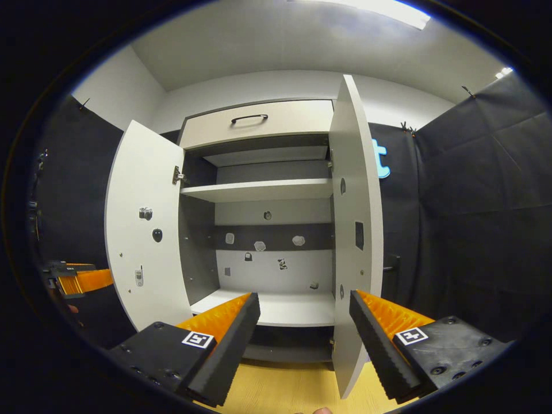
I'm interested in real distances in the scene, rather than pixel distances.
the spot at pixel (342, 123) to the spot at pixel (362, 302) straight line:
0.322 m.
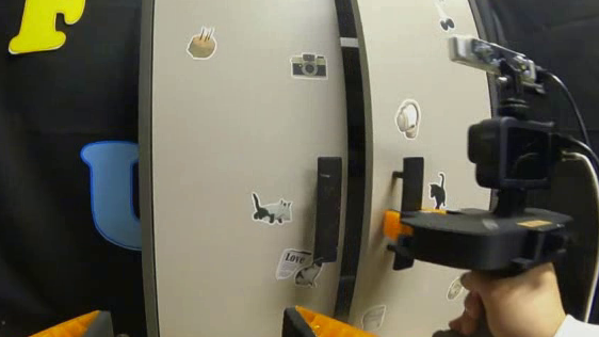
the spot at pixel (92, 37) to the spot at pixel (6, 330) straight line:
1.065 m.
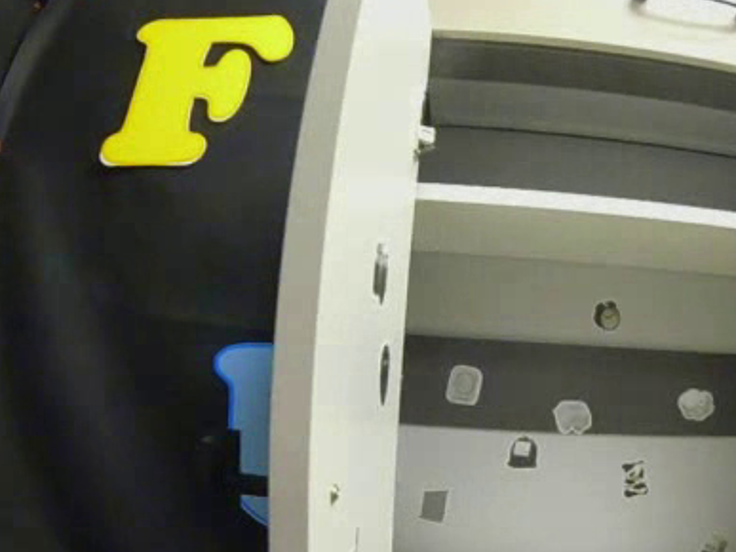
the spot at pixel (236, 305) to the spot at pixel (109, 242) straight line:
0.108 m.
